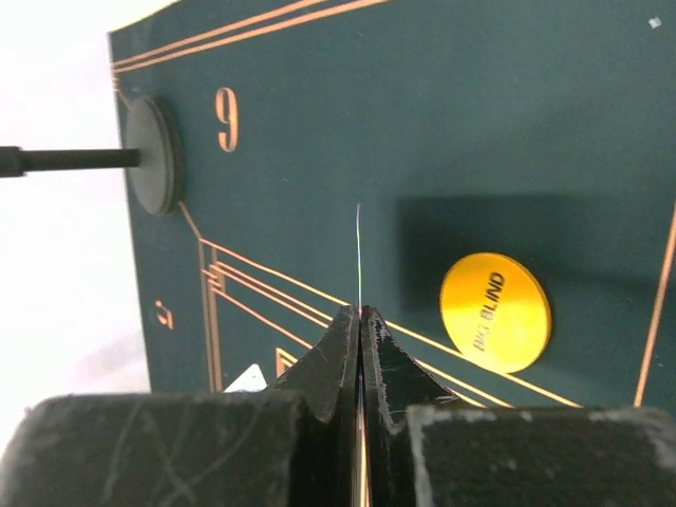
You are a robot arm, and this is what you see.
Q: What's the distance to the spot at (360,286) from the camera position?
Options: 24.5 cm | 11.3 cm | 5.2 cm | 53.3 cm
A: 24.5 cm
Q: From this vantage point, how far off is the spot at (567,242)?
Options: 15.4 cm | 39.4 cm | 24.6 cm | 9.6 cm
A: 15.4 cm
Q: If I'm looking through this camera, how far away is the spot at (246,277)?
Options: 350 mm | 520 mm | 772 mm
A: 350 mm
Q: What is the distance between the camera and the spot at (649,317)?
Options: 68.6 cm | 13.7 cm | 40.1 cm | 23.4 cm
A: 13.7 cm
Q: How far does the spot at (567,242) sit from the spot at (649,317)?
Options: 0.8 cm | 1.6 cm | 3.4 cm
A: 3.4 cm
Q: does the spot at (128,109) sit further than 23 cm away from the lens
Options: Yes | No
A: Yes
